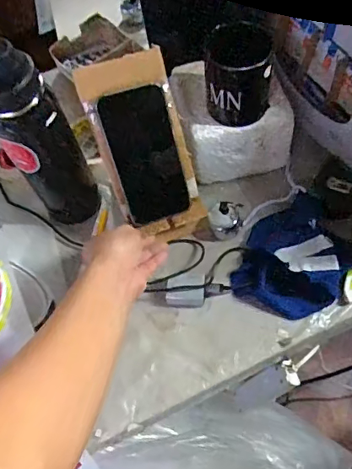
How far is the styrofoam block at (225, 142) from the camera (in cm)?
67.2
